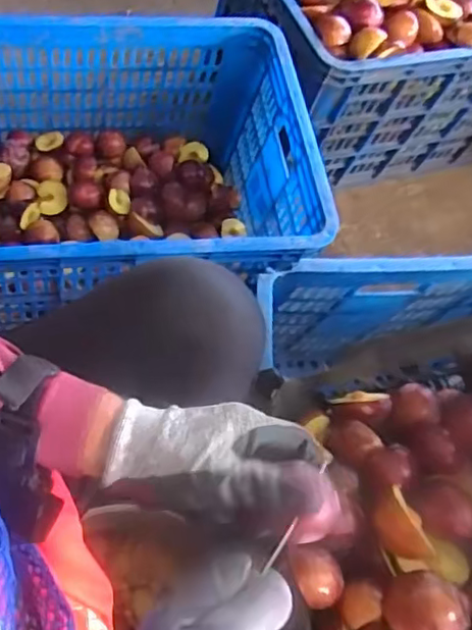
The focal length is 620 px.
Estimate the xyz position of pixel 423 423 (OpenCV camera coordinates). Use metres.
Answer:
(0.160, 0.093, 0.598)

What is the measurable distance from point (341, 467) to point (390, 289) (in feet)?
0.90

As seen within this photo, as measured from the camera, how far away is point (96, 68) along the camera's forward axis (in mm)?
834

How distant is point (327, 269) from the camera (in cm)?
69.8

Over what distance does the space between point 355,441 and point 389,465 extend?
3.4cm

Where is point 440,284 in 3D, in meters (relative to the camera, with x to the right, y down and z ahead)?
(0.236, -0.041, 0.795)

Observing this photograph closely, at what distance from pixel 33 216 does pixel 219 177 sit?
0.31 m

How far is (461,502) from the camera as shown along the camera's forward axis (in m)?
0.53

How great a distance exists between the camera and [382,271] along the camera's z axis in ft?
2.37

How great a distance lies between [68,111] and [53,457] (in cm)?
67.9

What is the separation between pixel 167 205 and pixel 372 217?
1.674 feet

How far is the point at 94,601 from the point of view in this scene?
0.47 metres

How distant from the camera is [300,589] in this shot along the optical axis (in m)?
0.51

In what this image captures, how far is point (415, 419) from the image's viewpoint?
613 mm

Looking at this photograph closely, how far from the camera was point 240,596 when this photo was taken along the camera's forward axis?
339mm

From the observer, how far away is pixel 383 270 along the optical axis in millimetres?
723

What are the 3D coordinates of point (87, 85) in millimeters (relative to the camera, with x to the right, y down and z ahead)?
(-219, -340, 859)

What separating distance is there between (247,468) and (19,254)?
367mm
